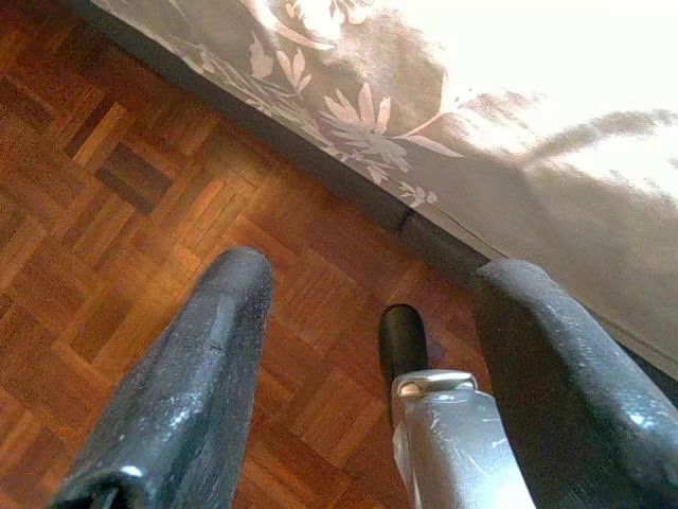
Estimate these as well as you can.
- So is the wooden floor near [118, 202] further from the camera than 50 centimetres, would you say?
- Yes.
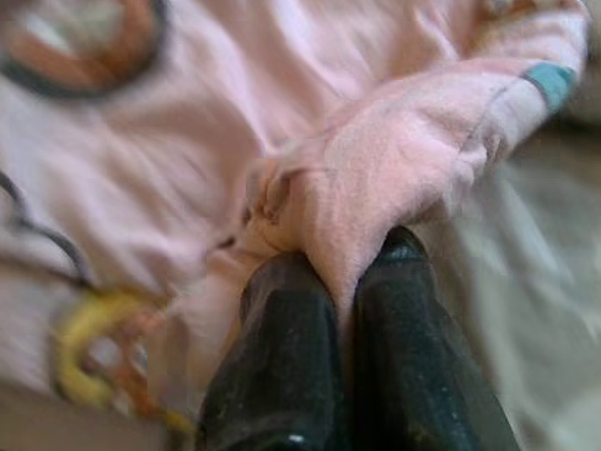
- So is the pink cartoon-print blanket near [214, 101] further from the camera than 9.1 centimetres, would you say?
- Yes.
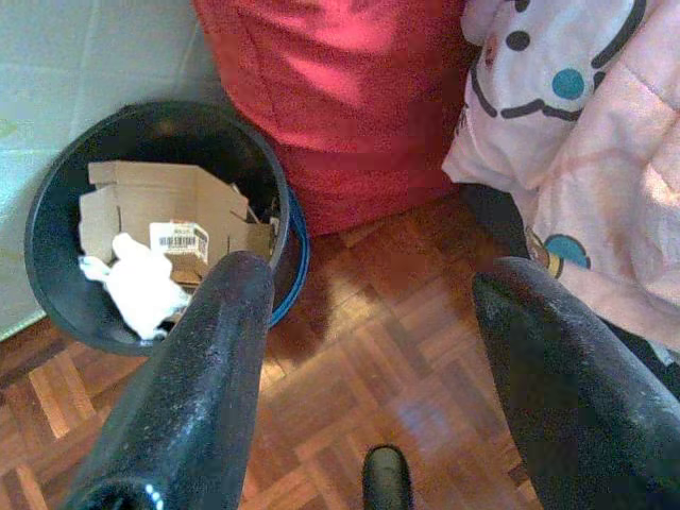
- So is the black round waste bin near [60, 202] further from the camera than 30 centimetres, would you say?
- Yes.
